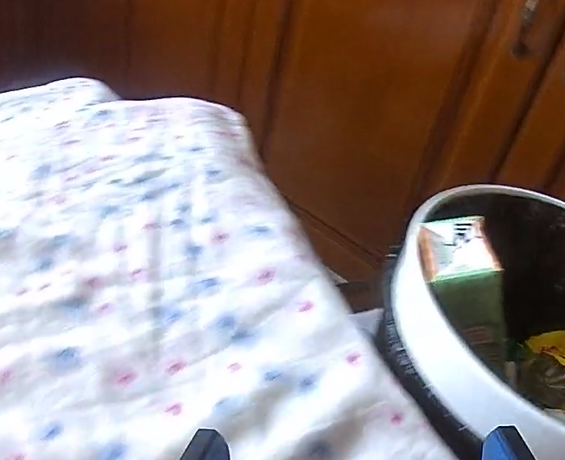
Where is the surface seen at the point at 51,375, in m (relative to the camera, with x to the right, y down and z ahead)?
(-0.103, 0.058, 0.195)

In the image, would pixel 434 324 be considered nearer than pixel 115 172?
Yes

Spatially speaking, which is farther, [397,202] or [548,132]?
[397,202]

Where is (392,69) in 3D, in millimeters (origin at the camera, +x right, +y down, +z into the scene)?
(142, -223, 651)

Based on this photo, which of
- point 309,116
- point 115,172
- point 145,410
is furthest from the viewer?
point 309,116

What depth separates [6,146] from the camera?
0.321 meters

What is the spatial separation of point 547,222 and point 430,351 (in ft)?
0.526

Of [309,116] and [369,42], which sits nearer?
[369,42]

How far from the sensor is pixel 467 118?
0.605 meters

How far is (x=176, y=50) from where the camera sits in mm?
941

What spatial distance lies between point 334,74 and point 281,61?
0.353 ft

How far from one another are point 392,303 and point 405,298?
0.013 meters

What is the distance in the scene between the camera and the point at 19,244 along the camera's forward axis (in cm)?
25.3

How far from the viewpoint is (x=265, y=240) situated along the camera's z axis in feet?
0.910

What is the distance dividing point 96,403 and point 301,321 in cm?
10.2

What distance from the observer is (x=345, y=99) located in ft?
2.383

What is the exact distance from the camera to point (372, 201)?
30.20 inches

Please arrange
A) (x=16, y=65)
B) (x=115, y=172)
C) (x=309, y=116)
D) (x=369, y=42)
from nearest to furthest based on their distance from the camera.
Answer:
(x=115, y=172)
(x=369, y=42)
(x=309, y=116)
(x=16, y=65)

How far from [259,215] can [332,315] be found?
0.282ft

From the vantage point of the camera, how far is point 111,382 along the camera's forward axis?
0.197 m

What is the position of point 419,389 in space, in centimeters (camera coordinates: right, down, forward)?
(5.9, 6.9, 20.4)

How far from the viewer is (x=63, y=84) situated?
56.5 centimetres

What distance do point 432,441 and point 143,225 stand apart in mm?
190
